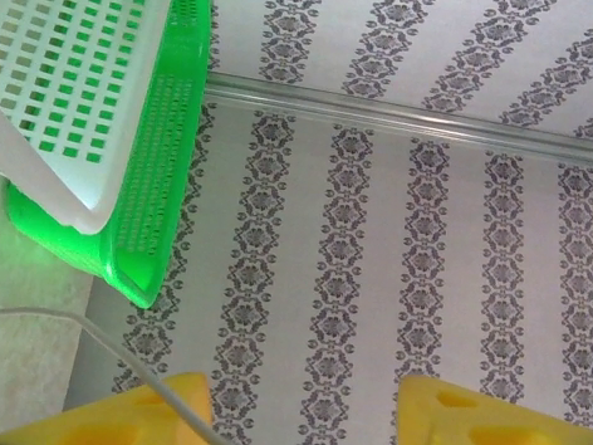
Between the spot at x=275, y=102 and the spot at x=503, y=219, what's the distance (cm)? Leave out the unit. 42.3
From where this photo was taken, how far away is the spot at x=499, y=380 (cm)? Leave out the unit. 75.1
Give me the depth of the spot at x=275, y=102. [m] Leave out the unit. 0.803
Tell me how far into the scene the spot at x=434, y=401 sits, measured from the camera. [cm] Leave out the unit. 7.9
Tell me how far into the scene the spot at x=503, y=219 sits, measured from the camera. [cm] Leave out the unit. 81.9
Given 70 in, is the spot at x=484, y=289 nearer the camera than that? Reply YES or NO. YES.
